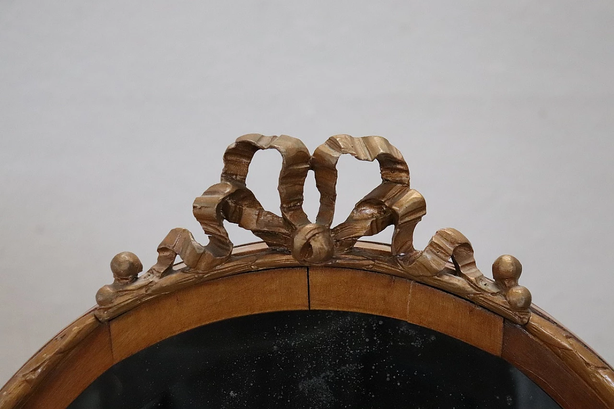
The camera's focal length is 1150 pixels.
> How wide is the carved wooden ball finial @ [510, 281] where the fingers would close on it, in centimetres?
The physical width of the carved wooden ball finial @ [510, 281] comes out to 1.8cm.
> Can you tell how far the carved wooden bow ornament is from the camera, in centimetres?
Relative to the camera, the carved wooden bow ornament sits at a depth of 79.8cm.
> how long is the carved wooden ball finial @ [510, 281] actually, not in the image
In centimetres, please.
The longest visible dimension of the carved wooden ball finial @ [510, 281] is 4.0cm.
> Work out how far the carved wooden ball finial @ [510, 281] is from the camera's viewpoint. In centimetres, please.
The distance from the camera to the carved wooden ball finial @ [510, 281] comes out to 79.3cm.
> The carved wooden bow ornament: how long, in centimetres?
Measured along its longest side, the carved wooden bow ornament is about 27.8cm.
